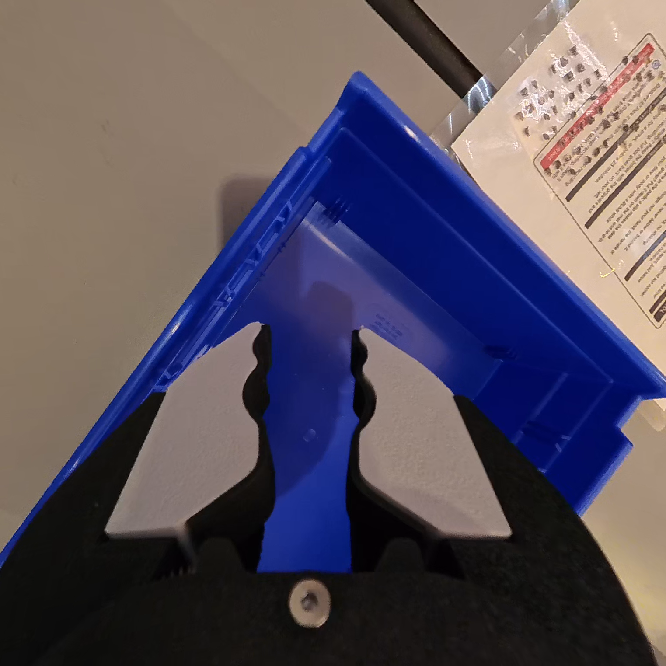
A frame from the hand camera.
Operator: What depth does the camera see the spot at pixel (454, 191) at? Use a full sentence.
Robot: From the viewpoint of this photo, the spot at pixel (454, 191) is 157 millimeters away.
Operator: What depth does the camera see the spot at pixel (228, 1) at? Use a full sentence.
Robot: From the viewpoint of this photo, the spot at pixel (228, 1) is 218 millimeters away.
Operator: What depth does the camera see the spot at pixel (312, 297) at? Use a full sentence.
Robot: From the viewpoint of this photo, the spot at pixel (312, 297) is 239 millimeters away.
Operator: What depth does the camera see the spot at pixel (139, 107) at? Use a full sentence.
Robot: From the viewpoint of this photo, the spot at pixel (139, 107) is 210 millimeters away.
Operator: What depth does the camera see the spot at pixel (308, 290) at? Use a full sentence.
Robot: From the viewpoint of this photo, the spot at pixel (308, 290) is 238 millimeters away.
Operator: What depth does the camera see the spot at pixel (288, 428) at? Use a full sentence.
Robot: From the viewpoint of this photo, the spot at pixel (288, 428) is 242 millimeters away.
